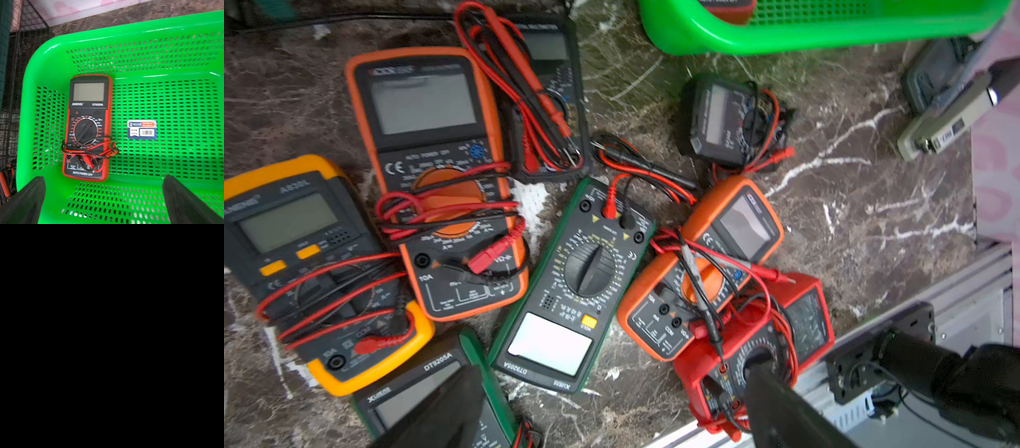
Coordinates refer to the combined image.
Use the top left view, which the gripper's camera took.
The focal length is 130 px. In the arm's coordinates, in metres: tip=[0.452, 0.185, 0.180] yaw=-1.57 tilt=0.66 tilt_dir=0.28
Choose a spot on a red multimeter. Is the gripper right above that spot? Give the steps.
Red multimeter: pixel (88, 128)
Where the gripper would land: (120, 154)
Gap right in the picture ≈ -0.053 m
Gap up in the picture ≈ 0.046 m
Picture right, in the arm's axes = (cos(yaw), sin(yaw)) = (cos(-1.57), sin(-1.57)) = (0.001, -1.000)
Picture up, in the arm's axes = (-sin(yaw), cos(yaw)) = (1.000, 0.001)
Move = gap right * picture right + gap up * picture up = -0.053 * (0.001, -1.000) + 0.046 * (1.000, 0.001) = (0.046, 0.053) m
New position = tip + move = (0.452, 0.185) + (0.046, 0.053) = (0.498, 0.238) m
Distance to move = sqrt(0.046^2 + 0.053^2) = 0.070 m
Lined up (within 0.02 m)? 0.070 >= 0.02, so no
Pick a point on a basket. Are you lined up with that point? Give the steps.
Basket: pixel (187, 135)
Where the gripper would land: (120, 154)
Gap right in the picture ≈ 0.122 m
Gap up in the picture ≈ 0.035 m
Picture right, in the arm's axes = (cos(yaw), sin(yaw)) = (cos(-1.57), sin(-1.57)) = (0.001, -1.000)
Picture up, in the arm's axes = (-sin(yaw), cos(yaw)) = (1.000, 0.001)
Move = gap right * picture right + gap up * picture up = 0.122 * (0.001, -1.000) + 0.035 * (1.000, 0.001) = (0.035, -0.122) m
New position = tip + move = (0.452, 0.185) + (0.035, -0.122) = (0.487, 0.063) m
Distance to move = sqrt(0.035^2 + (-0.122)^2) = 0.127 m
Lined up (within 0.02 m)? 0.127 >= 0.02, so no
